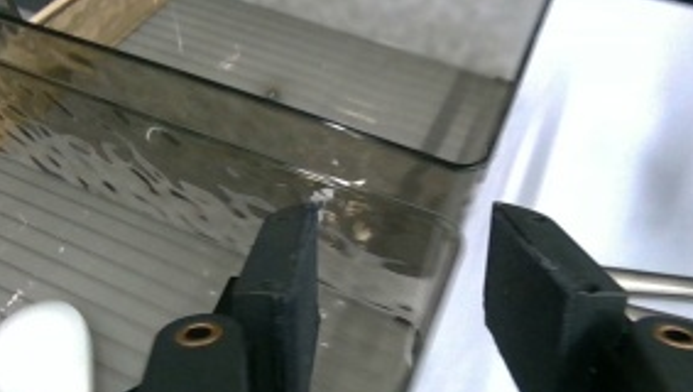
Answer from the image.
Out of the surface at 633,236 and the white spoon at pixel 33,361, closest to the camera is the white spoon at pixel 33,361.
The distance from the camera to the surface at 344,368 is twenty-two centimetres.
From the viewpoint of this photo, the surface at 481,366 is twenty-two centimetres away.
